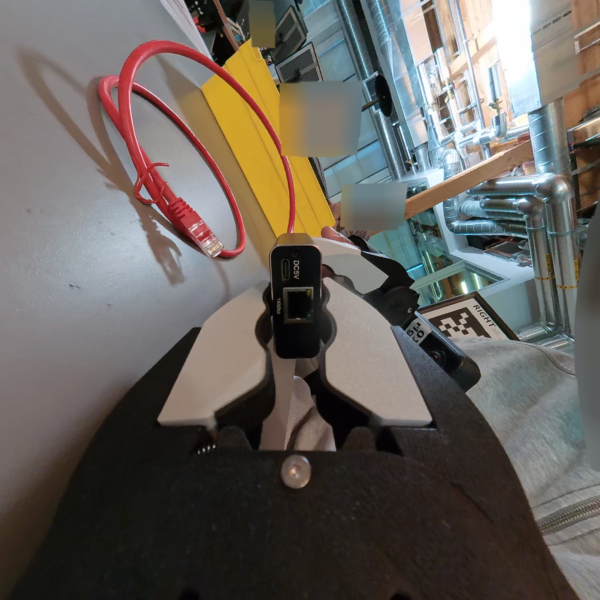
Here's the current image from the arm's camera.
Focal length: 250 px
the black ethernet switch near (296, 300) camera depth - 11.0 centimeters
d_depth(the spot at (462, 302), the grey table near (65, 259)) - 82.5 centimeters
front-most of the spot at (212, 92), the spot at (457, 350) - the spot at (457, 350)
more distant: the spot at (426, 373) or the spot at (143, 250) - the spot at (143, 250)
